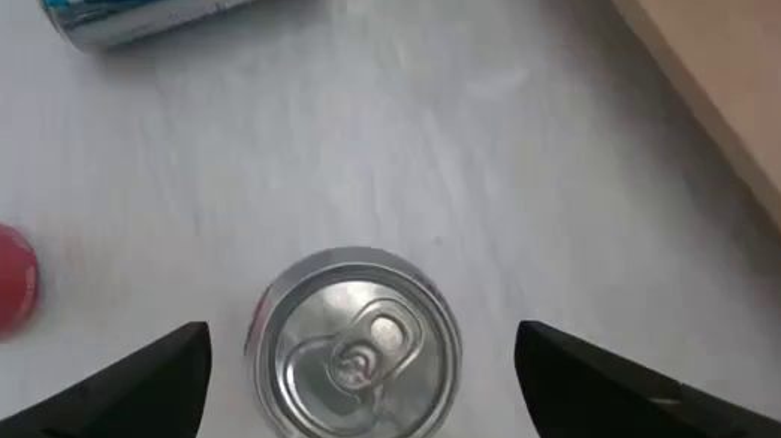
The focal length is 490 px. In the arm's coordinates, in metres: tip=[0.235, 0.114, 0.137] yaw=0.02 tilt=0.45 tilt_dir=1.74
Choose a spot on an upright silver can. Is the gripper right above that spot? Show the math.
Upright silver can: pixel (355, 361)
Going straight down, the gripper lands at: (364, 341)
Error right in the image ≈ -0.002 m
Error up in the image ≈ -0.005 m
Image right, in the arm's axes = (cos(yaw), sin(yaw)) = (cos(0.02), sin(0.02)) = (1.000, 0.020)
Image up, in the arm's axes = (-sin(yaw), cos(yaw)) = (-0.020, 1.000)
Move = error right * image right + error up * image up = -0.002 * (1.000, 0.020) + (-0.005) * (-0.020, 1.000) = (-0.002, -0.005) m
Target = tip + move = (0.235, 0.114) + (-0.002, -0.005) = (0.233, 0.109) m
Distance to move = sqrt((-0.002)^2 + (-0.005)^2) = 0.005 m
Lined up (within 0.02 m)? 0.005 < 0.02, so yes
